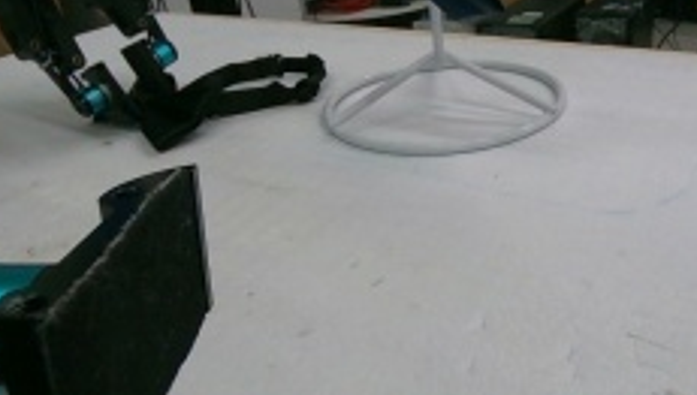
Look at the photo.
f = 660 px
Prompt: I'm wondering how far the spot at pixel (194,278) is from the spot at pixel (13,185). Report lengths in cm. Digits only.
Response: 28.6

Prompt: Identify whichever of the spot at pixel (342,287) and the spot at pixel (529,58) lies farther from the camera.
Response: spot at pixel (529,58)

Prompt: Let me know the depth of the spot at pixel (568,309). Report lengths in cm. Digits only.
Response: 20.2

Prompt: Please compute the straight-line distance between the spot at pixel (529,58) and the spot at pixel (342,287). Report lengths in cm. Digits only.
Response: 25.9

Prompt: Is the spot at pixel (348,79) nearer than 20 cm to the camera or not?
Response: No.

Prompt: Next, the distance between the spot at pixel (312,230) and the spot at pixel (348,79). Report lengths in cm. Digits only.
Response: 19.0

